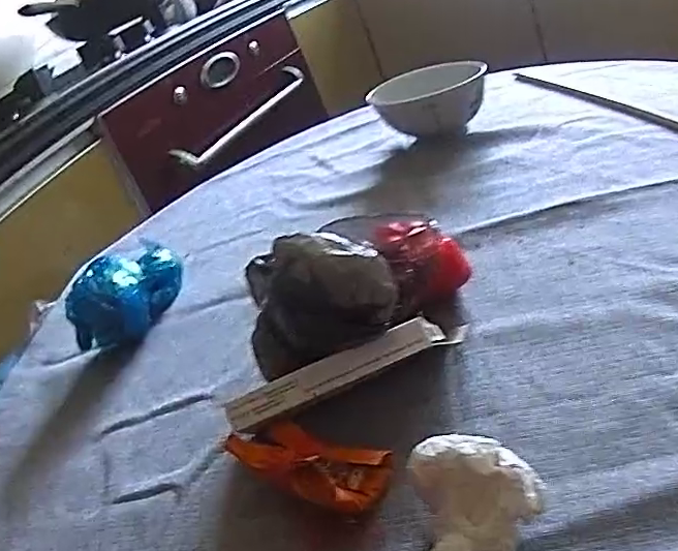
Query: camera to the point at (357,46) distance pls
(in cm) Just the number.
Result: 153.2
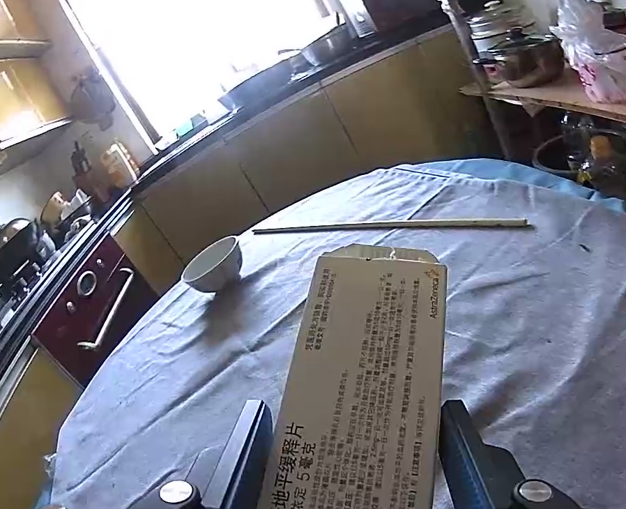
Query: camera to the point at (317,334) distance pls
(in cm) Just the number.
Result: 12.7
